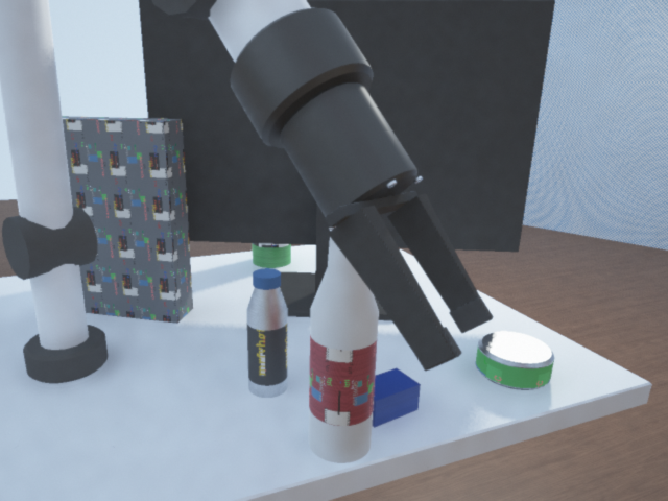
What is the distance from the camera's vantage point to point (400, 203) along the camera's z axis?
28.2 cm

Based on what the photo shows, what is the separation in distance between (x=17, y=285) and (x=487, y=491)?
1.226 metres

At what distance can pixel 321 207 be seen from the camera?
26.7 centimetres

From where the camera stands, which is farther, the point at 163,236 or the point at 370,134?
the point at 163,236

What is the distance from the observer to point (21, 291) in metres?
0.803

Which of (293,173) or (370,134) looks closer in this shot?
(370,134)

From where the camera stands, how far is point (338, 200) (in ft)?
0.832

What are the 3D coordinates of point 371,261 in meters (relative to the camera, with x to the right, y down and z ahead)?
(0.017, 0.005, 0.237)

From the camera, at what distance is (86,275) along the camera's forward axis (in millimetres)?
714

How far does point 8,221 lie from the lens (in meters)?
0.515

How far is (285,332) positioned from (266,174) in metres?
0.307

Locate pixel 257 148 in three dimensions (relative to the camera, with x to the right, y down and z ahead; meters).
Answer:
(-0.116, -0.153, 0.752)

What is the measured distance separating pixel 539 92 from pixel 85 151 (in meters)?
0.629

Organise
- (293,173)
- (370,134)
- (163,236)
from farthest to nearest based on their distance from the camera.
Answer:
(293,173) > (163,236) > (370,134)

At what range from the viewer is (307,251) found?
3.466 feet

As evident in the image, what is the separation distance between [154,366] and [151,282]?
14.4 centimetres

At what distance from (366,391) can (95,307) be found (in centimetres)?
47.7

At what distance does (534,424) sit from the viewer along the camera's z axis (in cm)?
54.3

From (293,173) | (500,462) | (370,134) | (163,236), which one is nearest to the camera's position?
(370,134)

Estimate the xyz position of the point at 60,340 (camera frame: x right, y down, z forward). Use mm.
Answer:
(-313, 103, 559)

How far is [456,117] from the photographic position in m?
0.734

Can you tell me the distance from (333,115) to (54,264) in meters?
0.419
